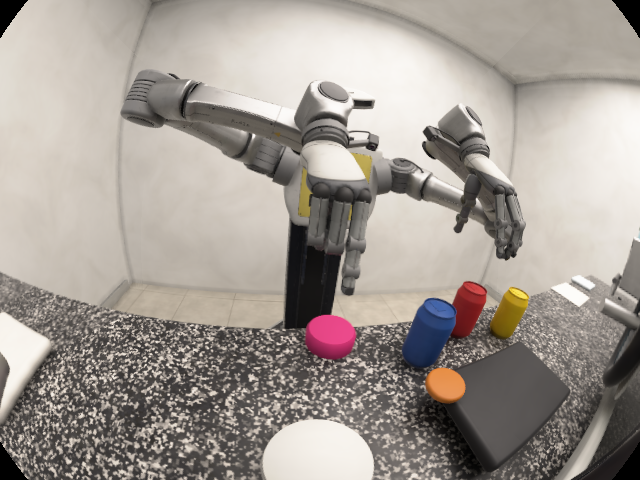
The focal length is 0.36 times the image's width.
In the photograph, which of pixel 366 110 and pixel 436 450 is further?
pixel 366 110

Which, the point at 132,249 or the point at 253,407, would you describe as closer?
the point at 253,407

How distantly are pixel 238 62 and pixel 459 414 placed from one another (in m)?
2.011

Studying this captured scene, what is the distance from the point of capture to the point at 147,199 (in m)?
1.466

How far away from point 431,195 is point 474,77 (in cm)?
216.9

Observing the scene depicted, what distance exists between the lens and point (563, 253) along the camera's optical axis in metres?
1.295

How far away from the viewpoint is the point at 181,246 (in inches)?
65.05

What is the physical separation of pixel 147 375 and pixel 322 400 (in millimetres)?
228

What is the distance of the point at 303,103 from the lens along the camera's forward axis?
0.957ft

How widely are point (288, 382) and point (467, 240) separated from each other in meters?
2.539

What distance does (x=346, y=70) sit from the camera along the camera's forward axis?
1413mm

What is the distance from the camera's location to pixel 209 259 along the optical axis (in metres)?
1.735

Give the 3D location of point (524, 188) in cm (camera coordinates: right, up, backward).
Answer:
(229.8, 57.9, -178.5)

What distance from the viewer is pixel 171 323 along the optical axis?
0.988ft

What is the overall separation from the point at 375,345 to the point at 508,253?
0.255 m

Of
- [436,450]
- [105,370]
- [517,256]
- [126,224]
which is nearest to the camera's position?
[436,450]

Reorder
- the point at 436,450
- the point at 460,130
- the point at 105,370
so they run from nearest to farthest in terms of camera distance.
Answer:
the point at 436,450 < the point at 105,370 < the point at 460,130

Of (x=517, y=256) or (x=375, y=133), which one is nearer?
(x=375, y=133)

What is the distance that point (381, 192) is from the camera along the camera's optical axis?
73.1cm

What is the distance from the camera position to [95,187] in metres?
1.062

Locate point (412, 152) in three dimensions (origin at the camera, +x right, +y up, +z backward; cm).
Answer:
(78.4, 74.1, -172.6)

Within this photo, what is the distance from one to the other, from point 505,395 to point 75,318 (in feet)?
2.204

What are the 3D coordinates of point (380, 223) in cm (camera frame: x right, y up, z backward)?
(51.6, 14.1, -189.3)
